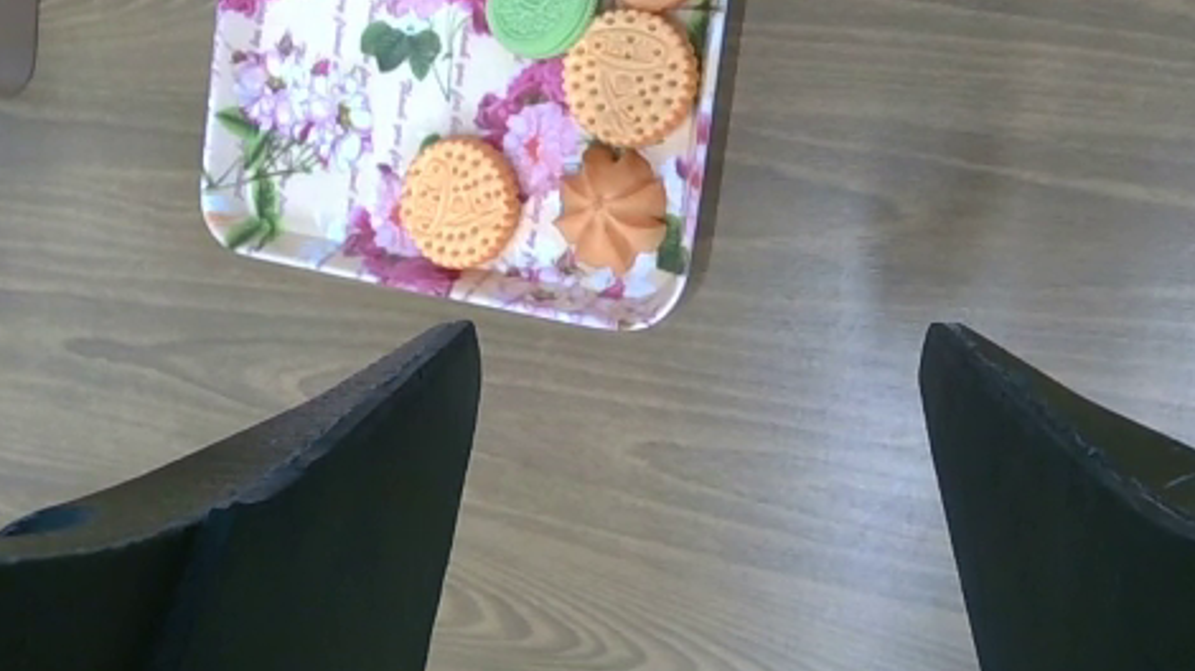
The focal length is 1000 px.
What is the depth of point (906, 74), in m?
0.321
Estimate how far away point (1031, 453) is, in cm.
9.9
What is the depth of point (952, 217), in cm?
31.8
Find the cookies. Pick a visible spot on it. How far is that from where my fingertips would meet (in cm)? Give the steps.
Where the fingertips would meet: pixel (690, 345), depth ≈ 14.9 cm
Cookies: pixel (598, 74), depth ≈ 34.2 cm
Ahead = object depth − fingertip depth = 34.2 − 14.9 = 19.3 cm
Right of the fingertips ≈ -3.3 cm
Down from the fingertips ≈ -7.1 cm
Distance = √(ahead² + right² + down²) = √(19.3² + (-3.3)² + (-7.1)²) = 20.8 cm
